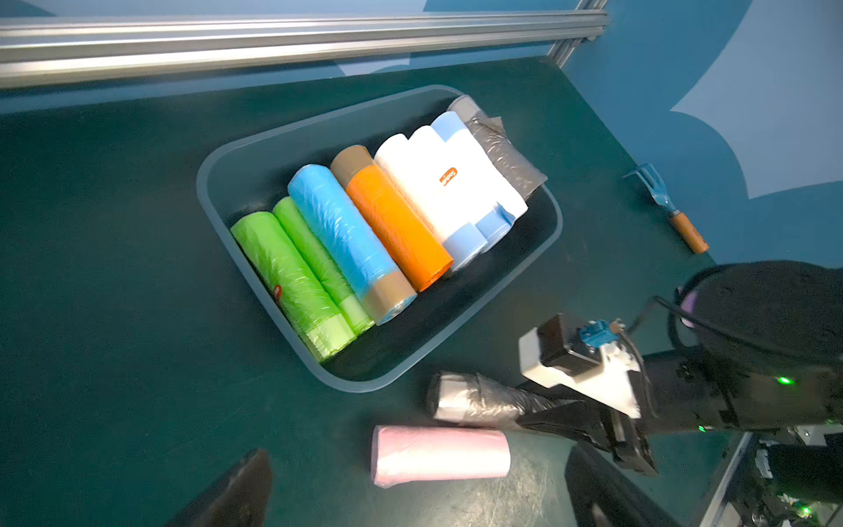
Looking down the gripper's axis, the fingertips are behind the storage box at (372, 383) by 11 cm.
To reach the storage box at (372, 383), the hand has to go left.
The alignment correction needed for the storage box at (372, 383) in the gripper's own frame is 3 cm to the left and 8 cm down.
